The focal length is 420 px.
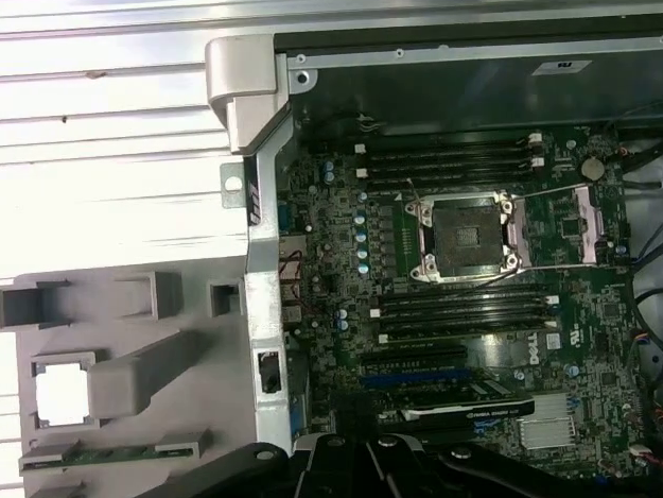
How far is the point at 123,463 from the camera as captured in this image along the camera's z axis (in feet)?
1.093

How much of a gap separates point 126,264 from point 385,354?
0.237m

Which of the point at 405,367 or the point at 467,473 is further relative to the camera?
the point at 405,367

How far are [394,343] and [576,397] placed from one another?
0.543 ft

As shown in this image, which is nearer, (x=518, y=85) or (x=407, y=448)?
(x=407, y=448)

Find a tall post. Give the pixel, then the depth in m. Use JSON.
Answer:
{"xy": [149, 364], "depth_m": 0.248}

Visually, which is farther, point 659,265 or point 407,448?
point 659,265

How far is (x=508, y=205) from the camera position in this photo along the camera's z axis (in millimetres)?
359

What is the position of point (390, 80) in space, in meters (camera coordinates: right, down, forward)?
(0.034, -0.096, 0.239)

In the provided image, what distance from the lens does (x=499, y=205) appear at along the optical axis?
0.360 m

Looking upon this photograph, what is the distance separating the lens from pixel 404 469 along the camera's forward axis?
0.327ft

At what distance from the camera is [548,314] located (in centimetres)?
35.3

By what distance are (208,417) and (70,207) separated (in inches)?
8.79

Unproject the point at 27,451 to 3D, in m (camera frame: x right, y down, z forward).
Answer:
(-0.262, 0.174, 0.354)

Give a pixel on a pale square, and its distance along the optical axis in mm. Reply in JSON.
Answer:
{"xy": [63, 395], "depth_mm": 342}

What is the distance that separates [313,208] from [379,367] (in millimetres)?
146

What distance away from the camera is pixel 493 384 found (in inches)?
12.47

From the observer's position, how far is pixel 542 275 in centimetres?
36.2

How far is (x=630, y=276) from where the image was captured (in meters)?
0.354
